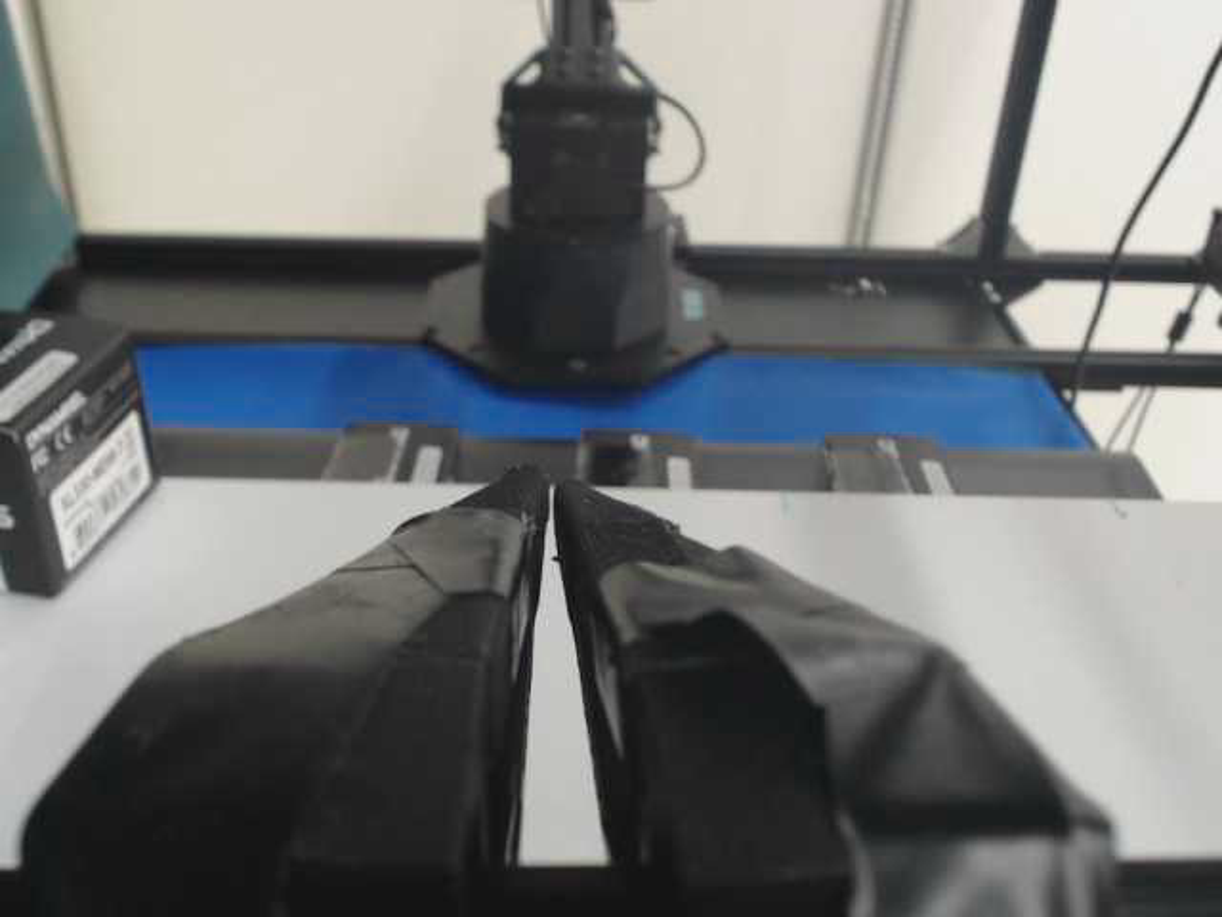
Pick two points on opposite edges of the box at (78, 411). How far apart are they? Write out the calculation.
Physical size ≈ 6.9 cm
Edge pixels: (78, 318), (78, 570)
Apparent size = 570 - 318 = 252 px
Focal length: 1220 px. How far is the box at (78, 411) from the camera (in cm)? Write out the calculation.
Distance from the camera = focal length * physical size / apparent size = 1220 * 6.9 / 252 = 33.4 cm
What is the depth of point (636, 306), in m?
0.753
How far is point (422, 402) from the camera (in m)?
0.709
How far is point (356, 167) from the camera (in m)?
1.519
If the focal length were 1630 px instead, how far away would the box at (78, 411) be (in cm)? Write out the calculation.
Distance from the camera = focal length * physical size / apparent size = 1630 * 6.9 / 252 = 44.6 cm
